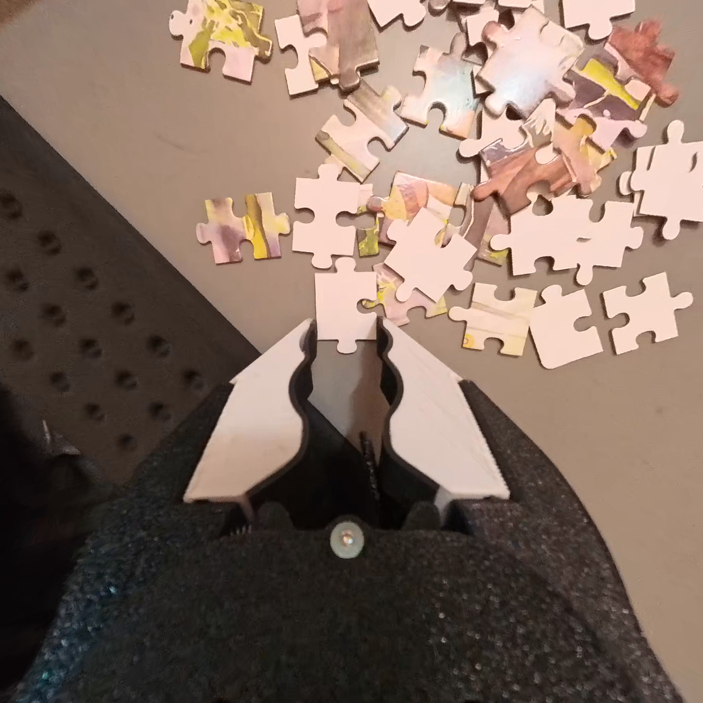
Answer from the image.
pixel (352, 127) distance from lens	14 cm.
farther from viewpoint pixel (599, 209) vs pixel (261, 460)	Pixel (599, 209).
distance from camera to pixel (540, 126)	14 cm.
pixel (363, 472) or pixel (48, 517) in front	Pixel (363, 472).
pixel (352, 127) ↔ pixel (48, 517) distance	32 cm.
